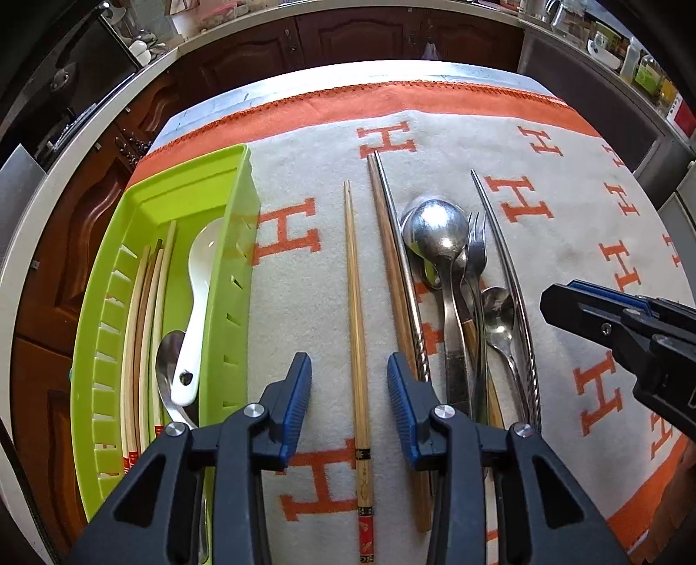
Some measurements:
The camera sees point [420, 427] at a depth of 7.3 cm.
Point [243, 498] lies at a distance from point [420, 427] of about 5.5 cm.
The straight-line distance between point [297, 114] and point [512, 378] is 28.7 cm.
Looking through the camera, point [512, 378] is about 11.5 cm away.
